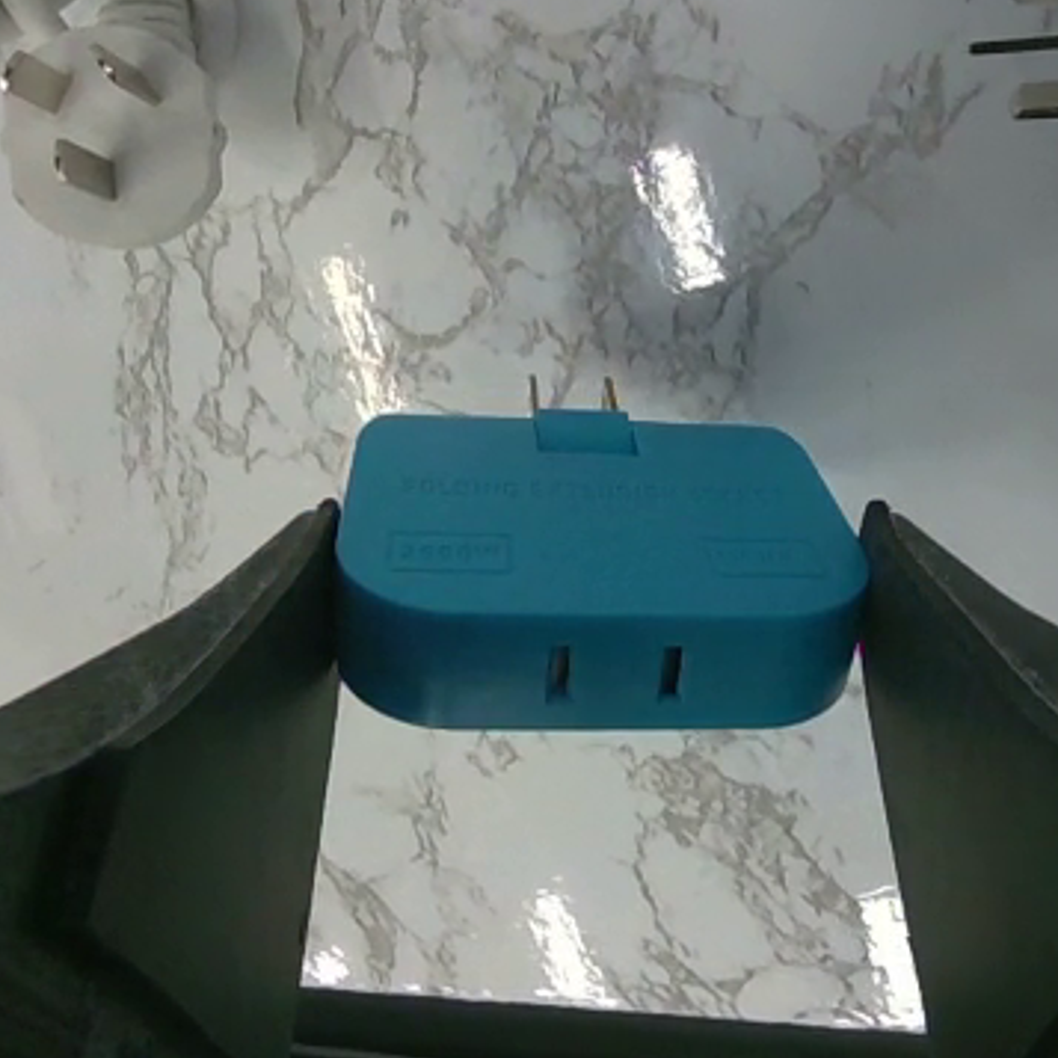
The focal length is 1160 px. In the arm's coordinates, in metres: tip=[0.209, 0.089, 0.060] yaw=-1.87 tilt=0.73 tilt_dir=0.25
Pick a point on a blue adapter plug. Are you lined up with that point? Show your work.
Blue adapter plug: pixel (558, 567)
Spot straight below the gripper: (607, 537)
Error right in the picture ≈ 0.005 m (measured parallel to the ground, though from here the point appears left of the landing spot)
Error up in the picture ≈ 0.007 m (measured parallel to the ground, though from here the point appears below the landing spot)
Picture right, in the arm's axes = (cos(yaw), sin(yaw)) = (cos(-1.87), sin(-1.87)) = (-0.295, -0.956)
Picture up, in the arm's axes = (-sin(yaw), cos(yaw)) = (0.956, -0.295)
Move = error right × picture right + error up × picture up = 0.005 × (-0.295, -0.956) + 0.007 × (0.956, -0.295) = (0.005, -0.007) m
Target = tip + move = (0.209, 0.089) + (0.005, -0.007) = (0.214, 0.082) m
Length of the move = √(0.005² + (-0.007)²) = 0.009 m
Lined up (within 0.02 m)? 0.009 < 0.02, so yes
